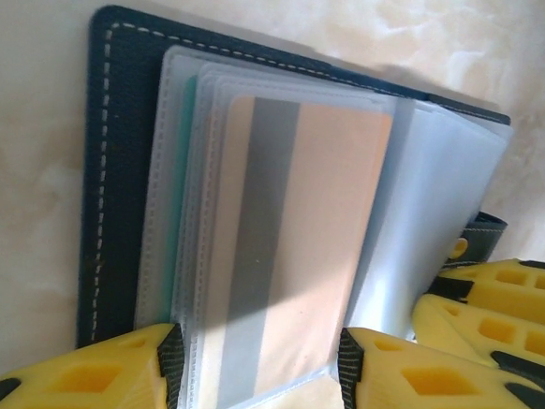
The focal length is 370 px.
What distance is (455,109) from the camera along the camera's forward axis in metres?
0.139

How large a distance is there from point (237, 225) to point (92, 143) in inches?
1.39

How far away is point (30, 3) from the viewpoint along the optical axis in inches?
2.50

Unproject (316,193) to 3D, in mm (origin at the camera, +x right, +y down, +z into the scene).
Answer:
(12, -3, 98)

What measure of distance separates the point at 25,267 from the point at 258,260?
0.171 feet

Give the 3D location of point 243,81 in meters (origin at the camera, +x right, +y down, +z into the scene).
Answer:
(-0.006, -0.026, 0.077)

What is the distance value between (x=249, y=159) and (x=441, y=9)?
9.0cm

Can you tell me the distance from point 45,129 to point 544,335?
5.87 inches

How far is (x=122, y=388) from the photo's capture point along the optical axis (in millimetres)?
60

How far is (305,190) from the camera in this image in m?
0.095

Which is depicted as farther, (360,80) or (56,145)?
(360,80)

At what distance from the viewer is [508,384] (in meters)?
0.064

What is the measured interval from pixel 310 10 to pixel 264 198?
5.0cm

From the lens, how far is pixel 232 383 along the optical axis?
103mm

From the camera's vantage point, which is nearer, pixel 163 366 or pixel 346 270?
pixel 163 366

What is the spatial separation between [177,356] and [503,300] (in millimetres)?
123

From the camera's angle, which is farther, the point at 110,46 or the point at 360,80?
the point at 360,80

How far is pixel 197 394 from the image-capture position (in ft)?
0.314

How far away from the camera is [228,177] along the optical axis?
0.265 feet

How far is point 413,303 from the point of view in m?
0.145

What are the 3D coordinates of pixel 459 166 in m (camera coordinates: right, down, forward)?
(0.065, -0.013, 0.131)
